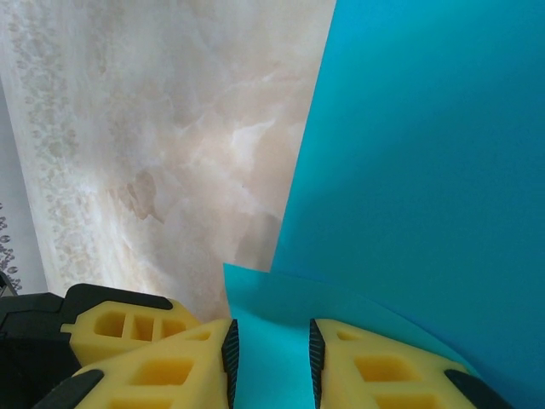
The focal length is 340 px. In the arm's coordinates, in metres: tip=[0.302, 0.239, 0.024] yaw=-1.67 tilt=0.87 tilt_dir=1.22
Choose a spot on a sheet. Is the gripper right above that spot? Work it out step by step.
Sheet: at (426, 170)
Spot straight below the gripper: (300, 320)
Offset right in the image: about 0.030 m
Offset up in the image: about 0.048 m
Image right, in the arm's axes = (cos(yaw), sin(yaw)) = (cos(-1.67), sin(-1.67)) = (-0.099, -0.995)
Image up, in the arm's axes = (-sin(yaw), cos(yaw)) = (0.995, -0.099)
Move = offset right * image right + offset up * image up = 0.030 * (-0.099, -0.995) + 0.048 * (0.995, -0.099) = (0.045, -0.035) m
Target = tip + move = (0.302, 0.239) + (0.045, -0.035) = (0.347, 0.204) m
Distance to move = sqrt(0.045^2 + (-0.035)^2) = 0.057 m
Lined up (within 0.02 m)? 0.057 >= 0.02, so no
